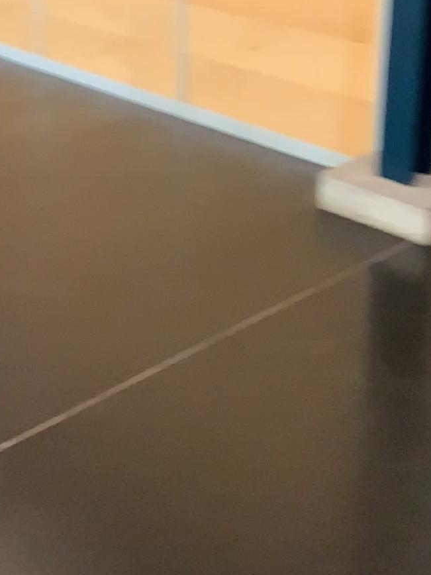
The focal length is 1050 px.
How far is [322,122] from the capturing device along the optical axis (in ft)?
14.5

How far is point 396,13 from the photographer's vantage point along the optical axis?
3.62 m

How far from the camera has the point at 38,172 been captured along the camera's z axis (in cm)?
433

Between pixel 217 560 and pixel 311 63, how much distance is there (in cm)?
254

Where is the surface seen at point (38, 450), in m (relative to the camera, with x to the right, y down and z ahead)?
(-0.44, 0.40, 2.68)

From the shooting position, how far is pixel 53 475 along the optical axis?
2592 mm

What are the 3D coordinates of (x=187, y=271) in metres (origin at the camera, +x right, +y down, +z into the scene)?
(-0.09, -0.05, 3.55)

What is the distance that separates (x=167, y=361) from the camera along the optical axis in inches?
120

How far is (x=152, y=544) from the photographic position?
2385 millimetres

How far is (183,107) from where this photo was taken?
192 inches

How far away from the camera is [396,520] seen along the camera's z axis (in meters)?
2.46

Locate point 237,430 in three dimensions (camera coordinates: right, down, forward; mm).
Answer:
(56, 362, 2766)

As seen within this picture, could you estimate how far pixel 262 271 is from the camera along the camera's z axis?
11.7ft
